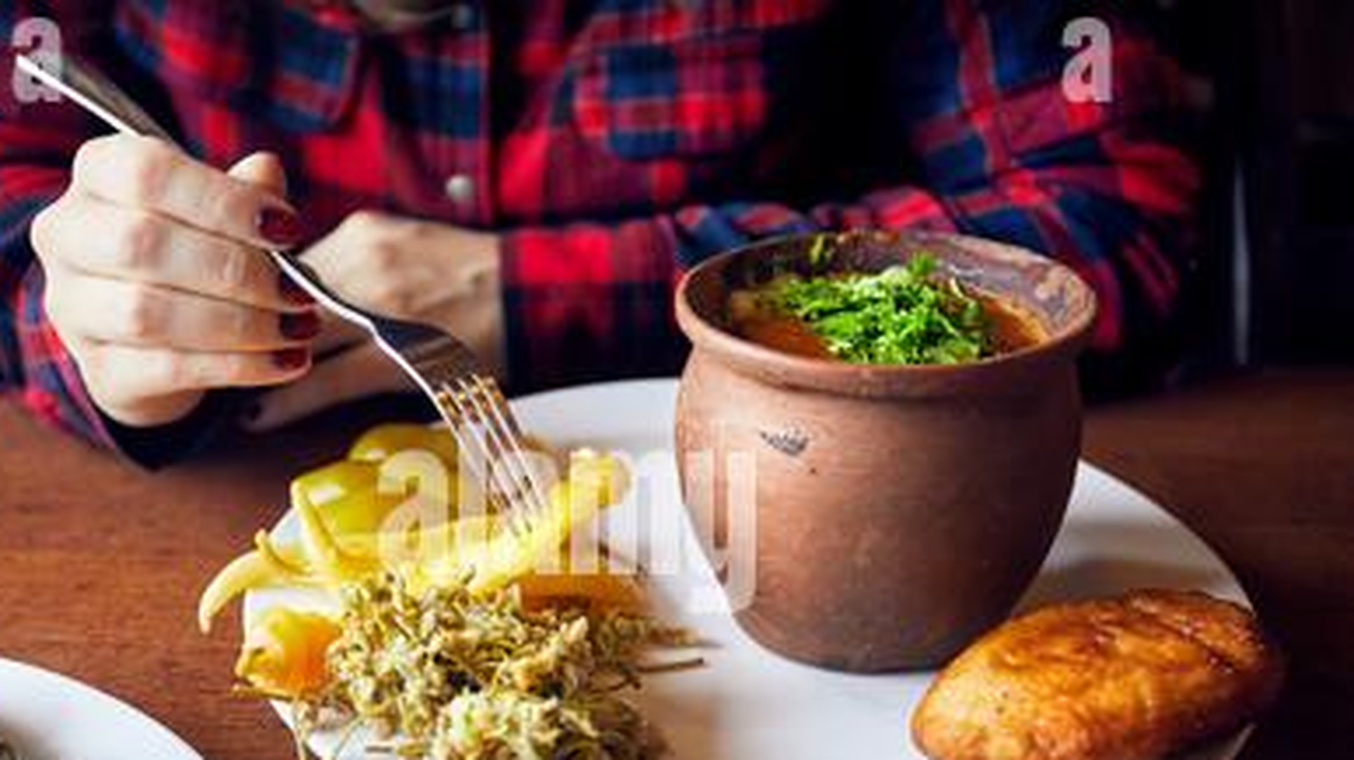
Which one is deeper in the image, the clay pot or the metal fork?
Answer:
metal fork
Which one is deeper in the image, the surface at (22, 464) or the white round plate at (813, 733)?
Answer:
surface at (22, 464)
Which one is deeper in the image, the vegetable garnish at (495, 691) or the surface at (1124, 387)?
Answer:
surface at (1124, 387)
